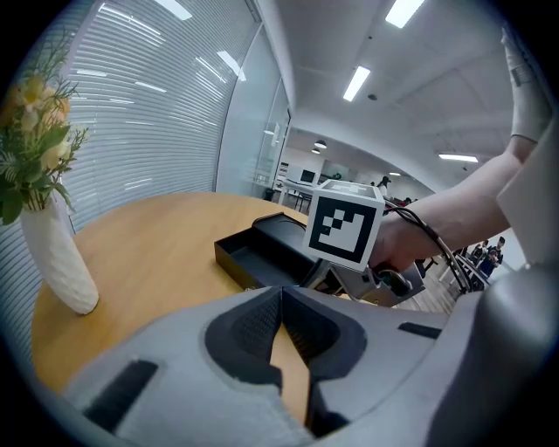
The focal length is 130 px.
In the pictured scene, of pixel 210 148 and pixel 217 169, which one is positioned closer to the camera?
pixel 210 148

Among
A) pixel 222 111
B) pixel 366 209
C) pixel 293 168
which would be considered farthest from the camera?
pixel 293 168

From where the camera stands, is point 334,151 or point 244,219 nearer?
point 244,219

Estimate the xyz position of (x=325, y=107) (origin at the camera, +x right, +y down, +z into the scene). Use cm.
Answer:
(136.0, -334.3, 300.0)

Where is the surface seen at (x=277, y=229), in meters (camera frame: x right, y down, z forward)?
(-0.003, 0.018, 0.348)

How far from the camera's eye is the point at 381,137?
117.91 inches

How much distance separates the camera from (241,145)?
1.352m

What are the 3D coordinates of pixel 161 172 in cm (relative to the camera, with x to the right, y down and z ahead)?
(-66.1, -28.3, 57.1)

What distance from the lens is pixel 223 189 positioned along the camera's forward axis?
132.8cm

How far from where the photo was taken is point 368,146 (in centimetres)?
322.6

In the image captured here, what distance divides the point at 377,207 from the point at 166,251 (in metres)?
0.388

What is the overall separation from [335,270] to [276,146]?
3267mm

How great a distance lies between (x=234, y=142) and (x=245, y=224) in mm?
1158

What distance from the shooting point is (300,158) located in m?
4.914

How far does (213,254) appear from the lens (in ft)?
0.958

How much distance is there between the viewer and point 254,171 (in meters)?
2.072

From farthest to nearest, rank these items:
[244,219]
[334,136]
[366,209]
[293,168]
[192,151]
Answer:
[334,136] > [293,168] > [192,151] > [244,219] > [366,209]

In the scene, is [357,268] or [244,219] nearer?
[357,268]

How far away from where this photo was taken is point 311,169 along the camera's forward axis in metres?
1.812

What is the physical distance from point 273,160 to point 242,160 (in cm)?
178.4

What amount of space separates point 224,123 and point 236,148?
354 mm

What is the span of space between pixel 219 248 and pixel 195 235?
14.7 cm

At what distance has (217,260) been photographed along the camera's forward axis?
0.882 ft
